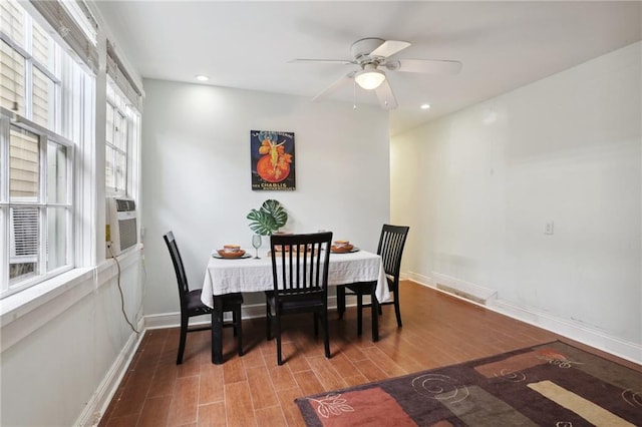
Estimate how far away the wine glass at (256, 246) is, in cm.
287.1
